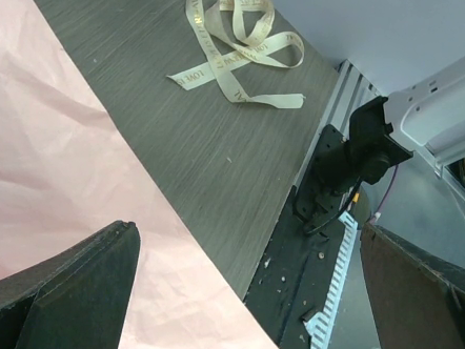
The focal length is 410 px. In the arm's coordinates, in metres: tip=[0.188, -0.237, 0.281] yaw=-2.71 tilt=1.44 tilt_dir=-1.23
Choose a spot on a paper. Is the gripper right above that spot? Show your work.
Paper: pixel (28, 168)
Going straight down, the gripper lands at: (69, 338)
Gap right in the image ≈ -0.069 m
Gap up in the image ≈ 0.091 m
Image right, in the arm's axes = (cos(yaw), sin(yaw)) = (cos(-2.71), sin(-2.71)) = (-0.908, -0.418)
Image up, in the arm's axes = (-sin(yaw), cos(yaw)) = (0.418, -0.908)
Move = gap right * image right + gap up * image up = -0.069 * (-0.908, -0.418) + 0.091 * (0.418, -0.908) = (0.101, -0.054) m
Target = tip + move = (0.188, -0.237) + (0.101, -0.054) = (0.289, -0.291) m
Distance to move = sqrt(0.101^2 + (-0.054)^2) = 0.115 m
Lined up (within 0.02 m)? 0.115 >= 0.02, so no
